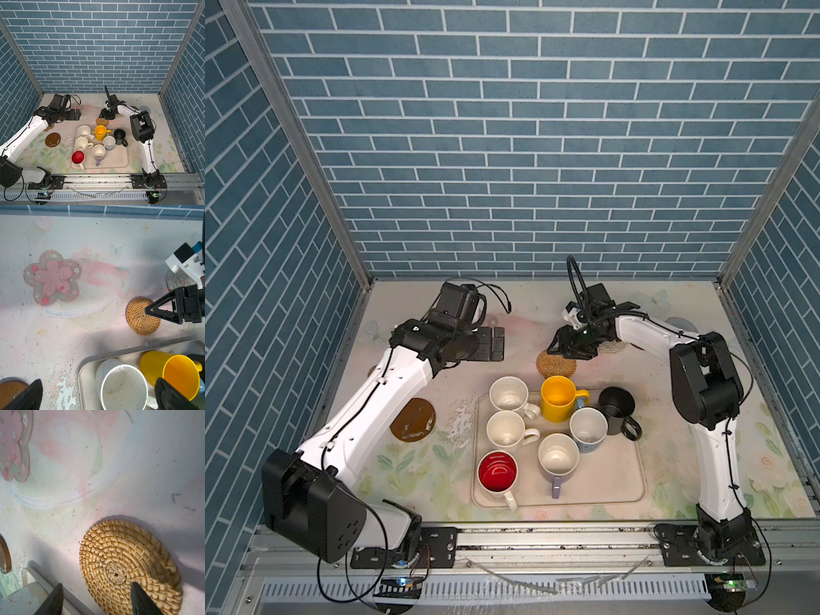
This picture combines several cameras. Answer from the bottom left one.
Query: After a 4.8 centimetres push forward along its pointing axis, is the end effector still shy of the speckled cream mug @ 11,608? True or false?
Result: false
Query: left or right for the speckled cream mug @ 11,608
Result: For the speckled cream mug @ 11,608, it's left.
